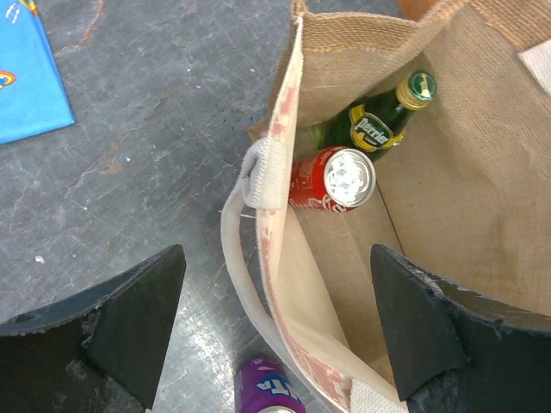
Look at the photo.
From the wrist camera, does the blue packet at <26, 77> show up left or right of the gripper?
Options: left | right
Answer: left
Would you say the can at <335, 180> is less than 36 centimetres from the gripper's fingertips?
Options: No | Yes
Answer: Yes
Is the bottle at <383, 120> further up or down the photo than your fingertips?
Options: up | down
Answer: up
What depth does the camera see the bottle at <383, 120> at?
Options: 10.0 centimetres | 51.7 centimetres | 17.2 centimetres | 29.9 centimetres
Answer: 29.9 centimetres
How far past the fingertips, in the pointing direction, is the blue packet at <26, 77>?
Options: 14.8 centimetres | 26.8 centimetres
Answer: 26.8 centimetres
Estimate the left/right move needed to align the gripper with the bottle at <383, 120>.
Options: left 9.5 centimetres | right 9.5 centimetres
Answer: right 9.5 centimetres
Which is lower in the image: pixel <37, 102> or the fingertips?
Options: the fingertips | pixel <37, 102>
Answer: the fingertips
